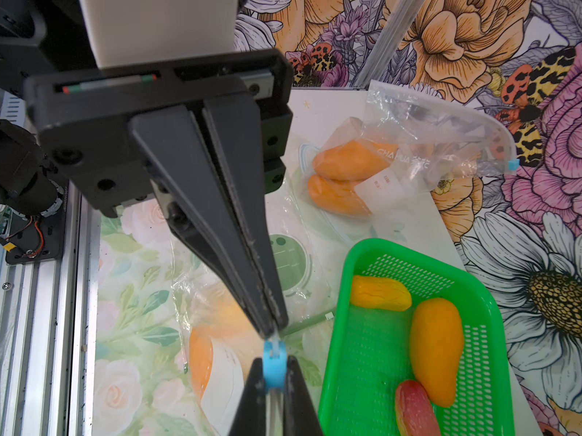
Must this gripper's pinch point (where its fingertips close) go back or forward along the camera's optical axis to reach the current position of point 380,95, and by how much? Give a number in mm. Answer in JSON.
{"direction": "forward", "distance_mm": 234}

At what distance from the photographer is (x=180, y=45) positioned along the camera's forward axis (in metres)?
0.097

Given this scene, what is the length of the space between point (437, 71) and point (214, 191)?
2.167 feet

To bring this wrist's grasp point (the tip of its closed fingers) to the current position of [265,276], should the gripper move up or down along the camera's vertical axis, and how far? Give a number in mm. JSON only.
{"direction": "up", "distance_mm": 36}

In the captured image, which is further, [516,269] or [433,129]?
[516,269]

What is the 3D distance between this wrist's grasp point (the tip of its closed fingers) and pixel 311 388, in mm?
351

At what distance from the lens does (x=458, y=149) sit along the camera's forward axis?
0.357 meters

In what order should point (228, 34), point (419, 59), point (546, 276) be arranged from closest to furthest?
1. point (228, 34)
2. point (546, 276)
3. point (419, 59)

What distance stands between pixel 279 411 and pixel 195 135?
91 millimetres

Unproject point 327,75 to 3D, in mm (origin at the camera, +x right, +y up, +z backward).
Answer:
(97, 367, -699)

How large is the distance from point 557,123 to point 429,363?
0.391m

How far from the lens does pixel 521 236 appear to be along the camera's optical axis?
457mm

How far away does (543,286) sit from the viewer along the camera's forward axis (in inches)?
17.09

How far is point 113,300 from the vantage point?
35.5 centimetres

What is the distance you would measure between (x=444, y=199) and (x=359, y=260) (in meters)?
0.309

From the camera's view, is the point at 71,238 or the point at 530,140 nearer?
the point at 71,238

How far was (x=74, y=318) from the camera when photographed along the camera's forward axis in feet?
1.122

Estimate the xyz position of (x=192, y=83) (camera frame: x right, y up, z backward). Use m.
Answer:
(-0.038, 0.048, -0.093)

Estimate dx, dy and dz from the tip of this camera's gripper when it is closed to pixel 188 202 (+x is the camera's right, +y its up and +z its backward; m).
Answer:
(-0.028, 0.059, 0.014)

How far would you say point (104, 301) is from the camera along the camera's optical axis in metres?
0.352

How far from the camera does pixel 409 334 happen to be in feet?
1.420

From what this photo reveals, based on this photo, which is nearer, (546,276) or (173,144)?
(173,144)

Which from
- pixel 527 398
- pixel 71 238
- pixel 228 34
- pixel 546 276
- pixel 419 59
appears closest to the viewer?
pixel 228 34

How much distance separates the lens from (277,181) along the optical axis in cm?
15.8

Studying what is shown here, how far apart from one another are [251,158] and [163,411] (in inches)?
15.38

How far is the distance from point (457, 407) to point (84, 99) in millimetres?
542

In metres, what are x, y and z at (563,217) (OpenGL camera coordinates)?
(0.413, 0.000, -0.405)
